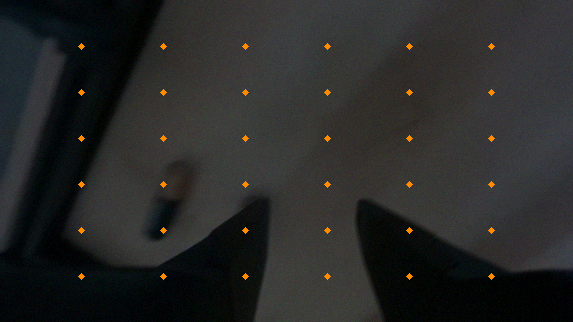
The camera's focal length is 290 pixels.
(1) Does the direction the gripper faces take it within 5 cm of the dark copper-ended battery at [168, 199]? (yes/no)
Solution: No
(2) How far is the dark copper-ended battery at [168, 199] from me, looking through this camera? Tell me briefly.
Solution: 17.5 cm.
